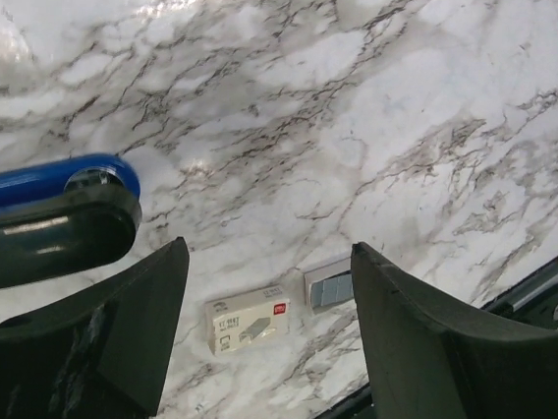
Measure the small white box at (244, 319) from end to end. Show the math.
Real size ~ 5.4 cm
Edge pixels: (208, 329), (288, 309)
Apparent size = sqrt((288 - 208)**2 + (329 - 309)**2) = 82 px
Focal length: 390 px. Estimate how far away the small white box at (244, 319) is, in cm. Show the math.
Depth = focal length * real size / apparent size = 390 * 5.4 / 82 = 25.7 cm
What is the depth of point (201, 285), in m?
0.242
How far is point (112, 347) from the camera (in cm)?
8.4
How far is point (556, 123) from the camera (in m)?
0.365
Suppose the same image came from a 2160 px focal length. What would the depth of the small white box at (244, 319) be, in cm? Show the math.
Depth = focal length * real size / apparent size = 2160 * 5.4 / 82 = 142.2 cm
